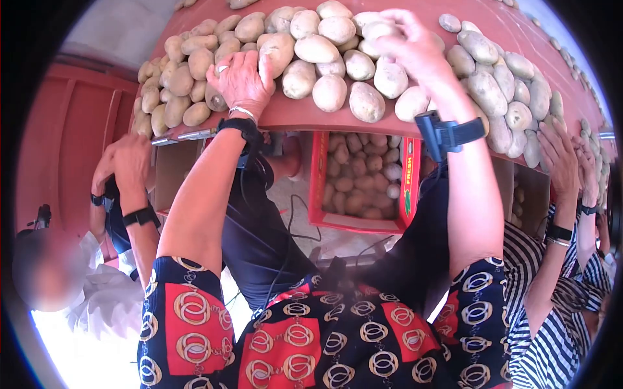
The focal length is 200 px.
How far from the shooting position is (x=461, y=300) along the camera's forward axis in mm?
171

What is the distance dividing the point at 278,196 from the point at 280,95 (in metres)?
0.489

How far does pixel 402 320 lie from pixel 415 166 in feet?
1.224

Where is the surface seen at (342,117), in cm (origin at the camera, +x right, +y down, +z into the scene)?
(3.9, -14.6, 29.7)

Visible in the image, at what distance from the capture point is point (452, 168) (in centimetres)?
20.1

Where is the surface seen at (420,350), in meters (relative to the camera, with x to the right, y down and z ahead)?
(0.121, 0.169, 0.168)

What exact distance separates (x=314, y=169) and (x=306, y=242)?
36.8 centimetres

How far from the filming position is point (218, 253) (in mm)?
202

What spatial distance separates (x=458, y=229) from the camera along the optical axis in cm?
20.8

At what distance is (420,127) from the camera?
9.06 inches

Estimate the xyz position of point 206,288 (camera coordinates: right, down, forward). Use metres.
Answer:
(-0.105, 0.076, 0.156)

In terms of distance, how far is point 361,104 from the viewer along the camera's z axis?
25.3 centimetres

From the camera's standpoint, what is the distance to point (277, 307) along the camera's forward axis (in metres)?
0.250

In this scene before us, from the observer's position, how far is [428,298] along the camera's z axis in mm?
285

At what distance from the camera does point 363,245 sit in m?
0.740

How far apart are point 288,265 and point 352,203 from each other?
32.0 cm
